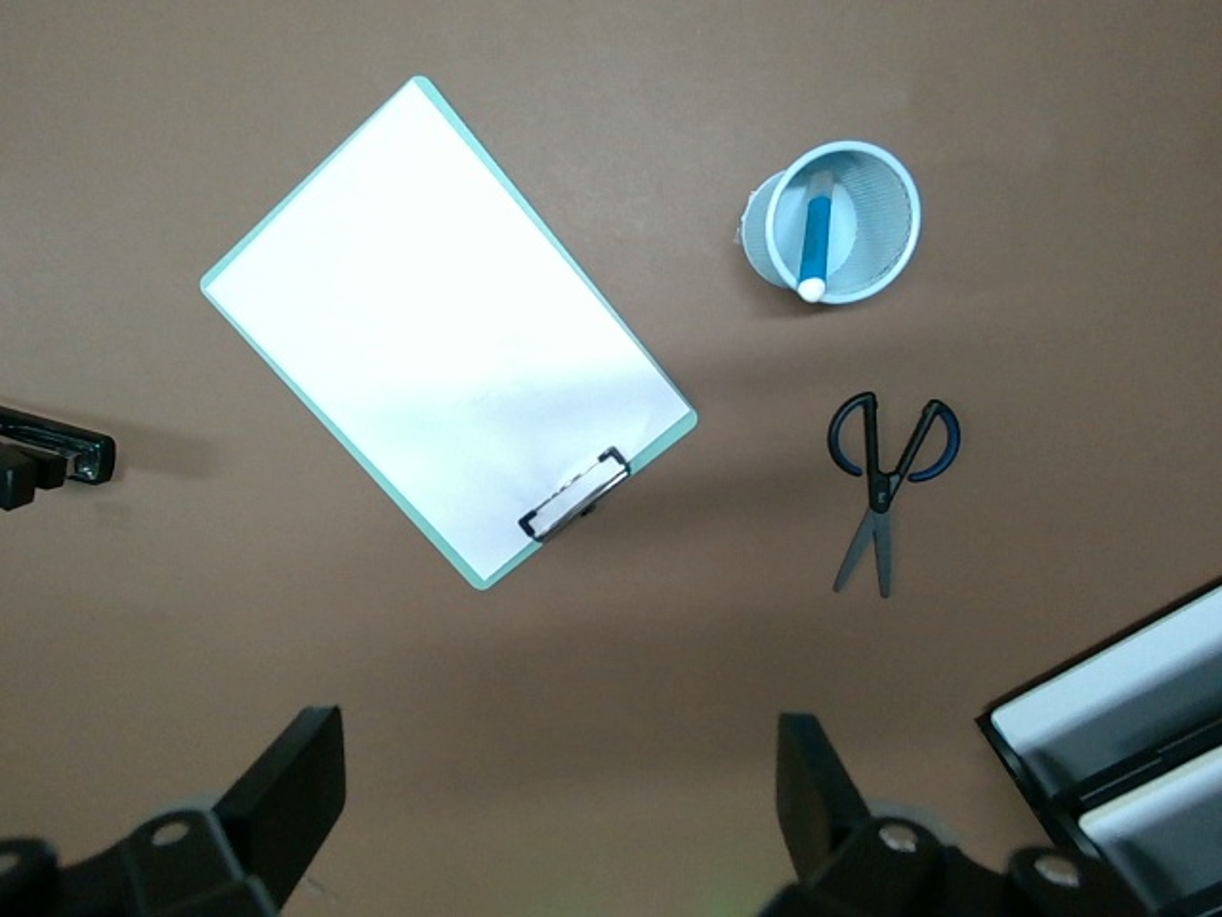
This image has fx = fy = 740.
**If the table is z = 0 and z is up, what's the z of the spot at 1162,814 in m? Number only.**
0.12

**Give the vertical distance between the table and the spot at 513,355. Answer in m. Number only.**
0.00

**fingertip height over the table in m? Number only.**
0.40

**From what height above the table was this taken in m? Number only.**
0.54

